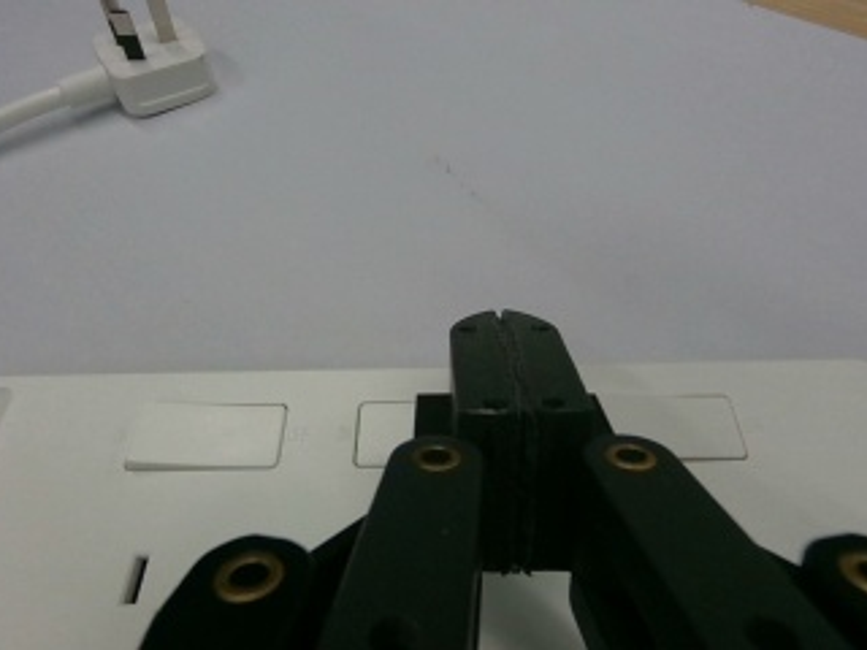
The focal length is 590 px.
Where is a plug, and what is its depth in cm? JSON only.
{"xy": [153, 55], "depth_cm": 21.5}
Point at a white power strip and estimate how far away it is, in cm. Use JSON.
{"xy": [41, 545], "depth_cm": 10.2}
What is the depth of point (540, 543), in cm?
7.7
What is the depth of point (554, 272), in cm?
16.9
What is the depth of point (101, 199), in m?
0.194
